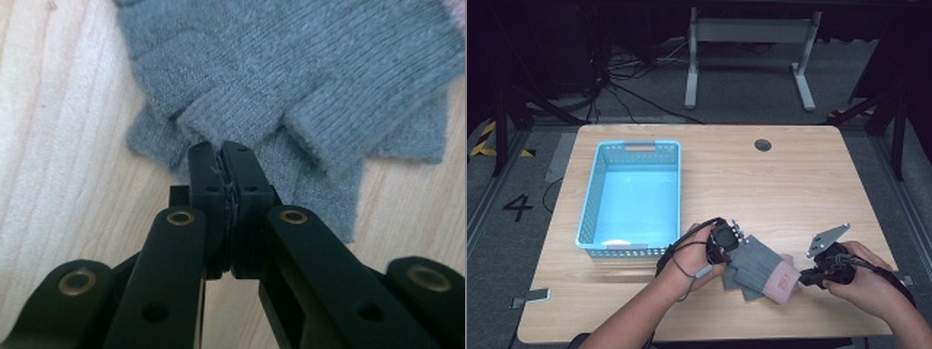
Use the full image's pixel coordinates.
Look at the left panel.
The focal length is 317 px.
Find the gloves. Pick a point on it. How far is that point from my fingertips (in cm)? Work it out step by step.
Where the fingertips would meet: at (210, 160), depth ≈ 10.8 cm
Gloves: at (294, 66), depth ≈ 12.0 cm
Ahead = object depth − fingertip depth = 12.0 − 10.8 = 1.2 cm
Right of the fingertips ≈ 3.2 cm
Down from the fingertips ≈ -3.7 cm
Distance = √(ahead² + right² + down²) = √(1.2² + 3.2² + (-3.7)²) = 5.0 cm
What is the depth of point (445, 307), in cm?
5.2
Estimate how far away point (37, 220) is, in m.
0.123
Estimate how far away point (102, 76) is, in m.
0.126
